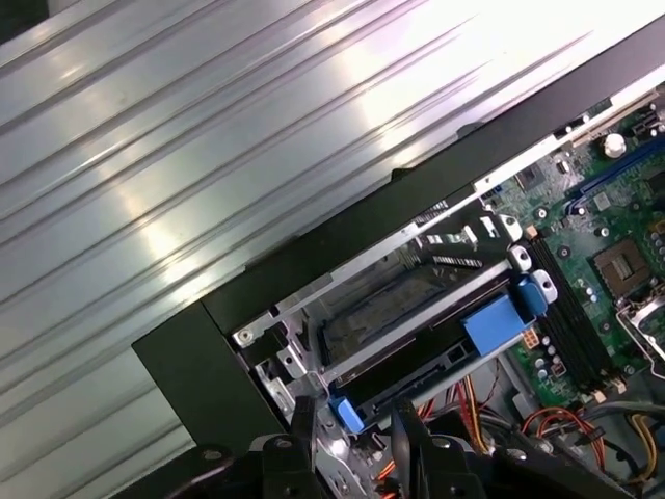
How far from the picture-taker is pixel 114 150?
0.34 metres

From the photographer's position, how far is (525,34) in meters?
0.36

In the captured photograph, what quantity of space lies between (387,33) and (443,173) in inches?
9.21

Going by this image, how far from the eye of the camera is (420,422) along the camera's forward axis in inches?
4.83

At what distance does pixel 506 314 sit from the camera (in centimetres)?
20.0

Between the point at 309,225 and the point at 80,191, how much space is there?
0.634 ft

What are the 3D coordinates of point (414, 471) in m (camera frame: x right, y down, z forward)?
(0.021, 0.057, 0.108)

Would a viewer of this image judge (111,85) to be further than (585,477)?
Yes

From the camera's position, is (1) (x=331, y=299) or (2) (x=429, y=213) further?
(1) (x=331, y=299)

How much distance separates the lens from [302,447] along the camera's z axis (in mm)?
105

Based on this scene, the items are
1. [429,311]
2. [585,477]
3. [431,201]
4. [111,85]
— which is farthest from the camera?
[111,85]

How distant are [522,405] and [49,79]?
485 mm

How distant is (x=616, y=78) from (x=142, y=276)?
13.64 inches

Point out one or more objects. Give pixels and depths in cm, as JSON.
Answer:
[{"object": "motherboard", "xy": [612, 250], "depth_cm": 35.2}, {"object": "ribbed metal worktop", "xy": [156, 156], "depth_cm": 34.5}]

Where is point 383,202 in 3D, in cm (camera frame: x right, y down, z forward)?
(2.2, -2.3, 17.9)

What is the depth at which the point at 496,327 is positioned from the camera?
200 millimetres

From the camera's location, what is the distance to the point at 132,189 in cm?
34.4

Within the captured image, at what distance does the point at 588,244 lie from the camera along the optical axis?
1.162ft
